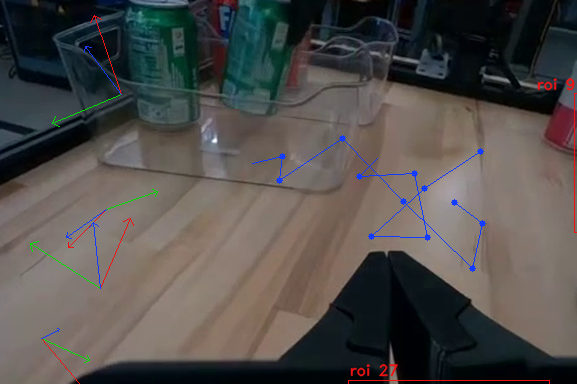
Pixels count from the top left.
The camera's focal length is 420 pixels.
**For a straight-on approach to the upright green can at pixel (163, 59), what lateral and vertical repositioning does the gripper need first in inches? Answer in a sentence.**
To point right at the upright green can at pixel (163, 59), I need to shift 7.2 inches left and 1.9 inches up.

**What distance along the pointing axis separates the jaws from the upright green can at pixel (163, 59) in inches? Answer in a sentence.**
Depth-wise, along the approach, the upright green can at pixel (163, 59) lies in front of the fingers by 12.4 inches.

